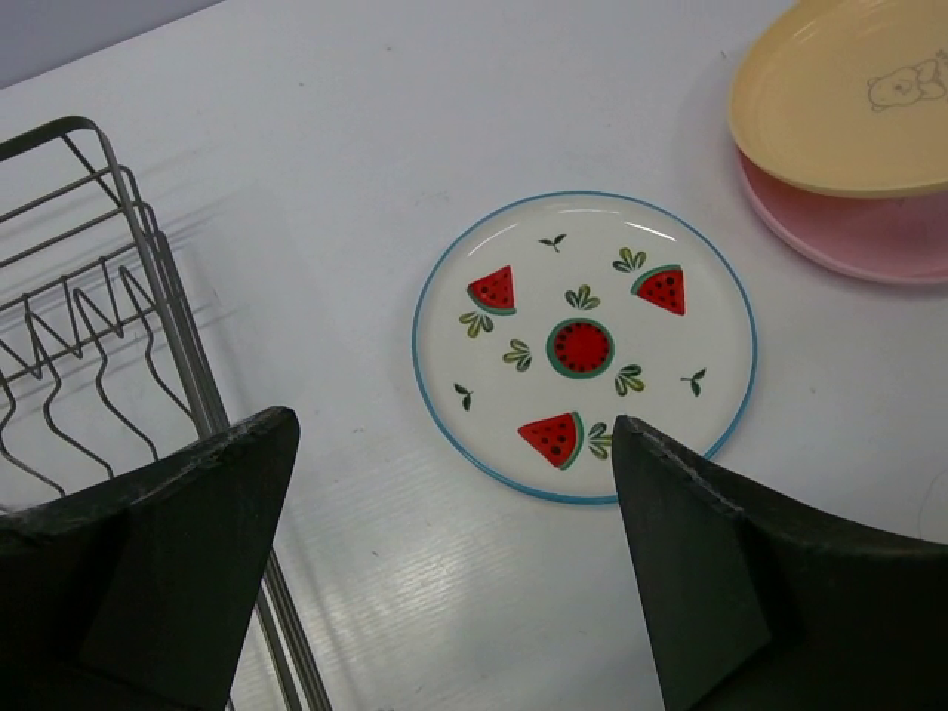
| remaining fingertip advance to the yellow plate at column 840, row 89 (centimeters) | 29 |
| distance, fingertips to the fruit-marked plate at column 581, row 310 (centimeters) | 25 |
| tool tip to the pink plate at column 877, row 240 (centimeters) | 37 |
| left or right from the fingertips to the yellow plate at column 840, row 89 | right |
